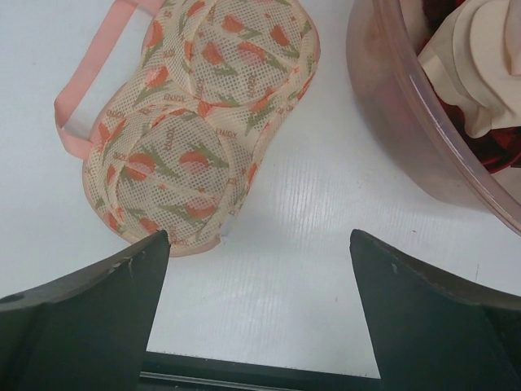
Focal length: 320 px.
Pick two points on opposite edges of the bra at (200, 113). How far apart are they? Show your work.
Physical size ≈ 22.7 cm
Opposite edges: (87, 51), (266, 150)
Size in pixels = √((266 − 87)² + (150 − 51)²) = 205 px
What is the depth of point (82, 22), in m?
0.34
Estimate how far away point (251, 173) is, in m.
0.33
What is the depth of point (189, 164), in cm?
30.4
